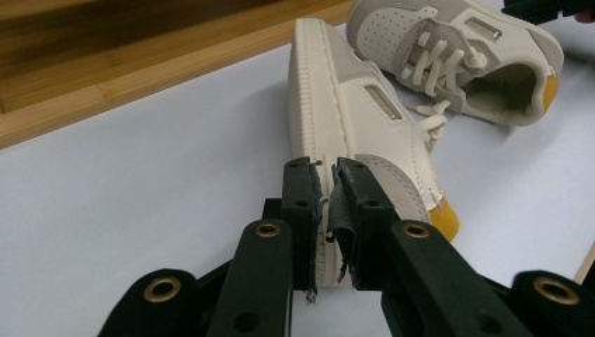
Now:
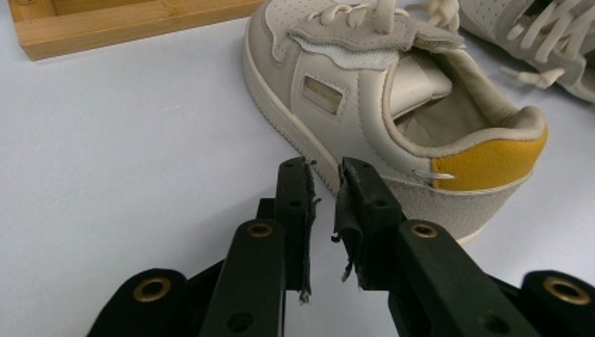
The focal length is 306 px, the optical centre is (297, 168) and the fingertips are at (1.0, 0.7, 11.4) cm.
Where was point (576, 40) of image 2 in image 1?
[450, 78]
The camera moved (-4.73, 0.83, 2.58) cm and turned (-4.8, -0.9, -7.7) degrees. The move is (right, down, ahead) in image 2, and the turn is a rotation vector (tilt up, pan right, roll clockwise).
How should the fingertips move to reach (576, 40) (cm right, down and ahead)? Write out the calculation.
Match in image 1: (450, 78)
Lens distortion: small
Corrected for the turn = (450, 78) rotated by (4.8, 0.9, 7.7) degrees = (473, 71)
Disparity in x = 473 − 576 = -103 px
Pixels from centre = 473 − 297 = 176 px
Depth = (focal length × move right − pixels from centre × move ahead) / disparity = (306 × (-4.73) − 176 × 2.58) / (-103) = (-1447.38 − 454.08) / (-103) = -1901.46 / (-103) = 18.5 cm
Right of the camera ≈ 17.0 cm
Down from the camera ≈ -7.8 cm
Offset = (right, down, depth) − fingertips = (17.0, -7.8, 18.5) − (1.0, 0.7, 11.4) = (16.0, -8.5, 7.1) cm
Between the fingers? no
